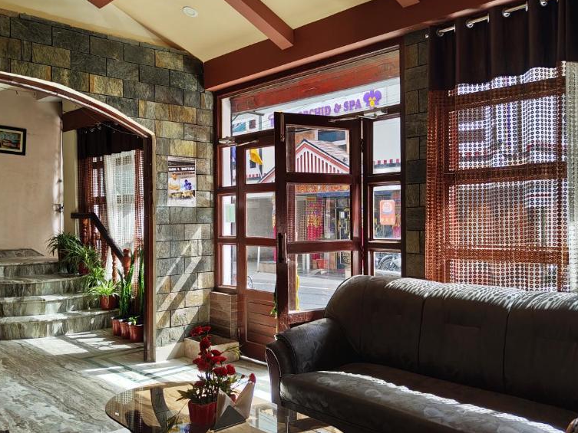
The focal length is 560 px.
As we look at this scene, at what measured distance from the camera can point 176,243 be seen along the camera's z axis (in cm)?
517

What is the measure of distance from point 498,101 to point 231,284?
3.04 metres

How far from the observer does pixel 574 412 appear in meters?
2.54

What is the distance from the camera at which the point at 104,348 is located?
5.62m

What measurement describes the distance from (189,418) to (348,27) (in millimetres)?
2926

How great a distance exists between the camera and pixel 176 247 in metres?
5.17

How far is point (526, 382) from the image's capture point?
272cm

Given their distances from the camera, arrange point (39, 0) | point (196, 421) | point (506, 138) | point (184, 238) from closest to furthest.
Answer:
point (196, 421) < point (506, 138) < point (39, 0) < point (184, 238)

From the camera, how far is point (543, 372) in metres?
2.68

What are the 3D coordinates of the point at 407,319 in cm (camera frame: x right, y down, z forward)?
(68, 59, 326)

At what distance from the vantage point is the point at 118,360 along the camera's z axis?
5122mm

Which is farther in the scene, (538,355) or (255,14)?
(255,14)

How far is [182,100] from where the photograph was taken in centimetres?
519

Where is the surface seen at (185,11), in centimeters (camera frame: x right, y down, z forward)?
(-87, -172, 460)

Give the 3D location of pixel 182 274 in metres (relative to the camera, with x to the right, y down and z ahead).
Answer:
(-1.00, 0.54, 5.21)

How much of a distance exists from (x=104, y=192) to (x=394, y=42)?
494 centimetres

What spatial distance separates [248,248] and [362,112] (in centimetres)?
172

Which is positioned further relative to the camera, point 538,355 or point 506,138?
point 506,138

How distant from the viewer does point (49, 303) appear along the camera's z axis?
646 centimetres

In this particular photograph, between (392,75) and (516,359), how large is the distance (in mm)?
2198

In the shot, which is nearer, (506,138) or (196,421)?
(196,421)

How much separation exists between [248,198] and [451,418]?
10.3ft

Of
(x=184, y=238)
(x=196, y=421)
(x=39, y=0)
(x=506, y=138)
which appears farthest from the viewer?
(x=184, y=238)
